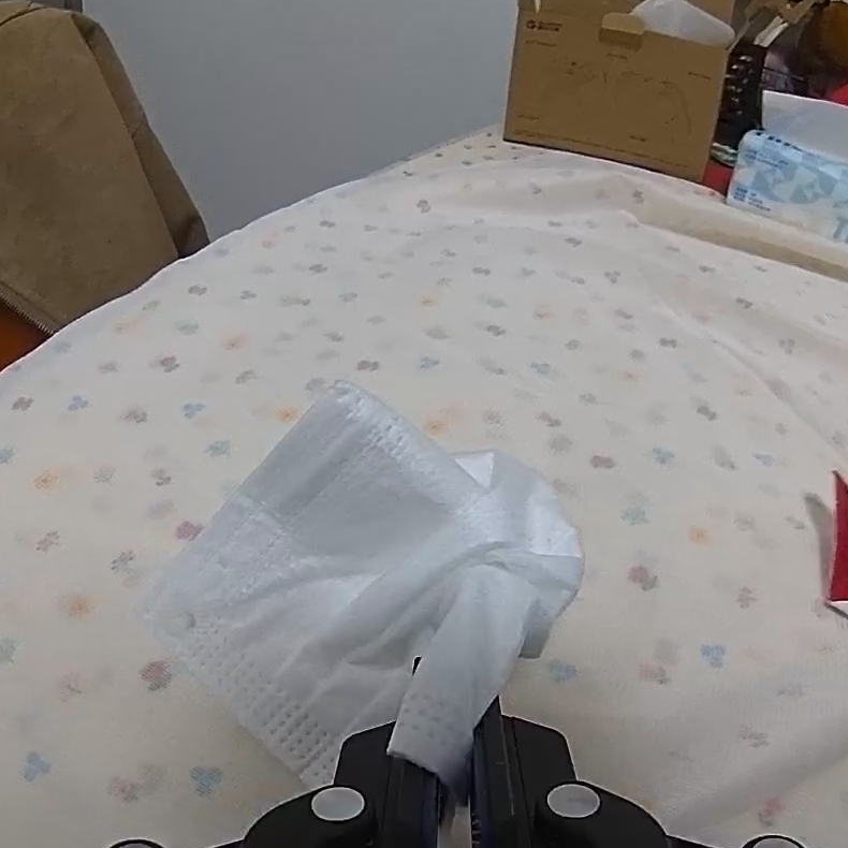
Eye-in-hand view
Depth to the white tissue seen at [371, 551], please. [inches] 4.4 inches.
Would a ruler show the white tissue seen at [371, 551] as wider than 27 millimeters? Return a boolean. True
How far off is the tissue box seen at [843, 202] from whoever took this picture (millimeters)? 350 millimeters.
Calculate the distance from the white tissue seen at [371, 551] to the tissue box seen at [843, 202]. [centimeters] 42.4 centimeters.
